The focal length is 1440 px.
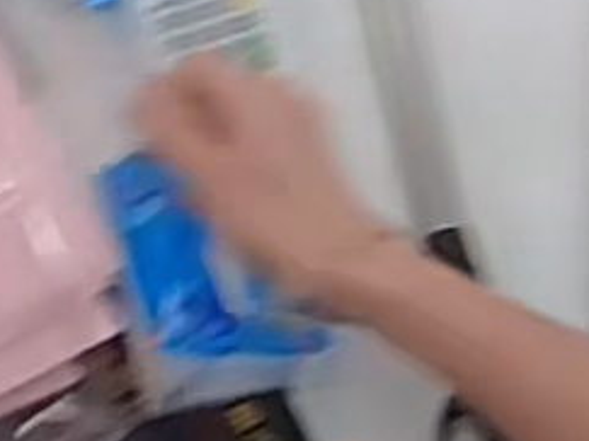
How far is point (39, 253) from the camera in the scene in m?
0.542

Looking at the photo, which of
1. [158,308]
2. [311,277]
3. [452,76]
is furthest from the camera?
[452,76]

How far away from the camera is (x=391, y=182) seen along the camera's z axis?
760mm

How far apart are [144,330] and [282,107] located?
206 mm

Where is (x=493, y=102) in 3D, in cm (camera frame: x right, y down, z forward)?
(10.4, -6.1, 77.2)

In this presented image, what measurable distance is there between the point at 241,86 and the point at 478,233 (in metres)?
0.226

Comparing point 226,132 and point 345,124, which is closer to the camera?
point 226,132

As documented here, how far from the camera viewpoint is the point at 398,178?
0.761m

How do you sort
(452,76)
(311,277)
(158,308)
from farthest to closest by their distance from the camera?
(452,76), (158,308), (311,277)

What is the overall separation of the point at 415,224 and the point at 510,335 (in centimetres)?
26.7

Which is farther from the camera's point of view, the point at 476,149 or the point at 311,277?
the point at 476,149

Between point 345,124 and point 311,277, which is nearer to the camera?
point 311,277

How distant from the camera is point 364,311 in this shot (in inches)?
20.15

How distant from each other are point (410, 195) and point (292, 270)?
249 mm

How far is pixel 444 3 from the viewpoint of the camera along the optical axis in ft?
2.606

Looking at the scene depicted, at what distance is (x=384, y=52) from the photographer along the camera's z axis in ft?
2.564

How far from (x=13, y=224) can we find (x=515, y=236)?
0.292 meters

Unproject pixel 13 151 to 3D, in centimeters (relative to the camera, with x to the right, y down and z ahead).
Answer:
(-10.9, -2.7, 55.5)

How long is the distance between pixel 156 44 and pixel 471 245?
193 mm

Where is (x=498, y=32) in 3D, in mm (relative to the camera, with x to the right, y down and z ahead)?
(108, -100, 789)

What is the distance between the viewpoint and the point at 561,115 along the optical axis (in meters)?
0.772

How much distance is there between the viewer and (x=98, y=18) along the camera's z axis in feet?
2.501

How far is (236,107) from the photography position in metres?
0.546
